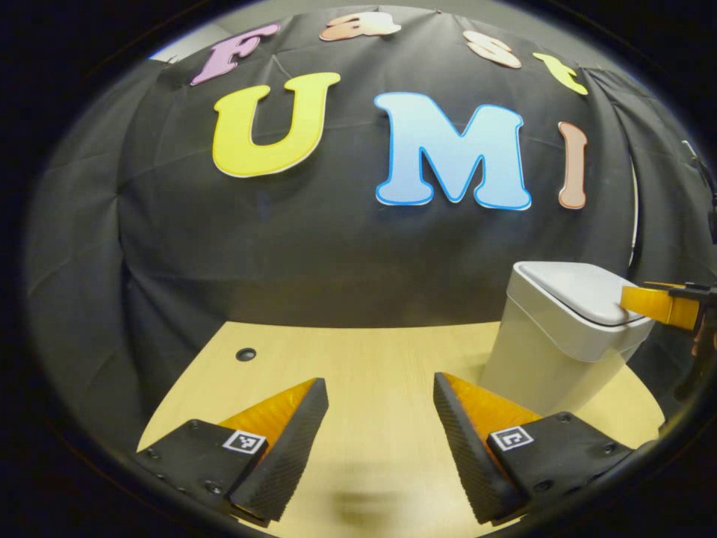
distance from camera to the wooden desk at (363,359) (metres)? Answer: 0.518 metres
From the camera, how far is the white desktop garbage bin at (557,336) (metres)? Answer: 0.180 metres
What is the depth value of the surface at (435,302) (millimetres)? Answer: 585 millimetres
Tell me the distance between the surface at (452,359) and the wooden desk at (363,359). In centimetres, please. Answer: 21.3 centimetres
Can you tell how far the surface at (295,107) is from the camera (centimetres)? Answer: 42.0 centimetres
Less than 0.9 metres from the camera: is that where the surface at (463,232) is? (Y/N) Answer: Y
